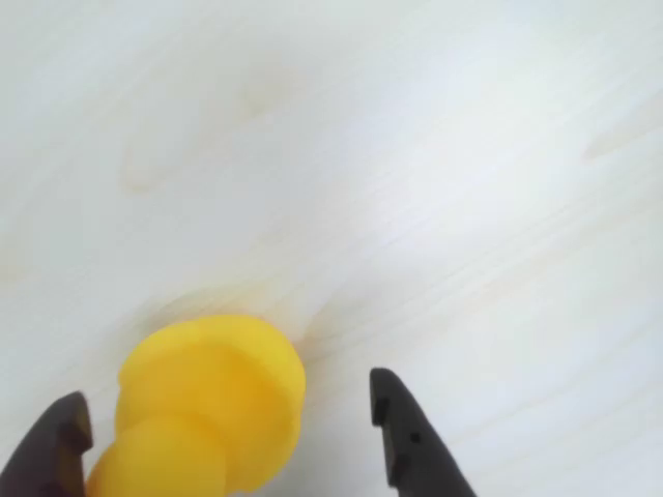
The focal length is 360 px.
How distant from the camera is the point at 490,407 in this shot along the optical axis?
139 mm

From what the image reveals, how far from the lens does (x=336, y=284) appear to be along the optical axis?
0.454 feet

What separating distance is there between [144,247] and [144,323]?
1.13 inches

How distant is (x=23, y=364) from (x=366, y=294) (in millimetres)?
133

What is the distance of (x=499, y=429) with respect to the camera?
13.9 cm

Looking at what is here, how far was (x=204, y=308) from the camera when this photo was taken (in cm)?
13.7

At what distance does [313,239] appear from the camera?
137 mm

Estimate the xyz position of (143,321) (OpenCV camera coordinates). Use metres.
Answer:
(-0.061, 0.019, 0.137)

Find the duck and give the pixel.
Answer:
(207, 415)

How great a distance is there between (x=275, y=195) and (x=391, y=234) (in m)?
0.047

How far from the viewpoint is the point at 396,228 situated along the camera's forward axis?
138 mm

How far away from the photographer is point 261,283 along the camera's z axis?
0.451 ft

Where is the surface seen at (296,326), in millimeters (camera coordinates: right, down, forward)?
(-2, 21, 138)

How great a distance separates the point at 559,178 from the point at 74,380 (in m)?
0.200

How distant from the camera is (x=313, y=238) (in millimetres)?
137
